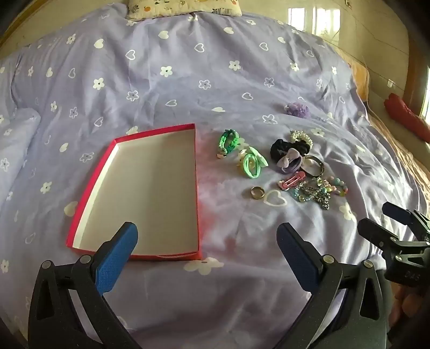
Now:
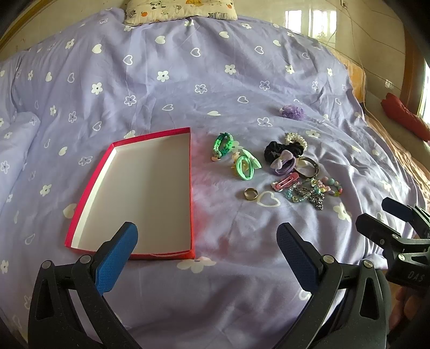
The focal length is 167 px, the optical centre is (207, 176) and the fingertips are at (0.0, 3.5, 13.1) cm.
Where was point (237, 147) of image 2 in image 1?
[242, 144]
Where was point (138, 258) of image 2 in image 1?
[142, 259]
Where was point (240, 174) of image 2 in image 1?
[246, 172]
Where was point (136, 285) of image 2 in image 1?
[142, 287]
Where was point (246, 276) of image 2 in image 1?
[254, 277]
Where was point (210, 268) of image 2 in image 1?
[218, 270]
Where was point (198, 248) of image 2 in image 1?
[204, 248]
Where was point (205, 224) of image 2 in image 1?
[212, 224]
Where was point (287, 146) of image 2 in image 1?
[293, 144]
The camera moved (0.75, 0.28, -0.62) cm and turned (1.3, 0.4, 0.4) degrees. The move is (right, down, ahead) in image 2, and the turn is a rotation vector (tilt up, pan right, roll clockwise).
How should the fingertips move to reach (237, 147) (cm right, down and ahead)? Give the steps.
Same point in image 1: (242, 144)
Lens distortion: small
Corrected for the turn = (242, 144) rotated by (-1.3, -0.4, -0.4) degrees = (240, 148)
Shift in x = 240 − 237 = 3 px, too small to triangulate
Depth by eye ≈ 34.5 cm
Right of the camera ≈ 6.3 cm
Down from the camera ≈ -6.3 cm
From the fingertips = (right, down, depth) − fingertips = (6.3, -6.3, 34.5) − (0.0, 3.5, 13.1) = (6.3, -9.8, 21.4) cm
Between the fingers? no
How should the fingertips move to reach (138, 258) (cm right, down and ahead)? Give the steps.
Same point in image 1: (142, 259)
Lens distortion: too large to triangulate
Depth by eye ≈ 17.0 cm
Right of the camera ≈ -8.3 cm
Down from the camera ≈ 9.7 cm
From the fingertips = (right, down, depth) − fingertips = (-8.3, 9.7, 17.0) − (0.0, 3.5, 13.1) = (-8.3, 6.2, 3.9) cm
Between the fingers? no
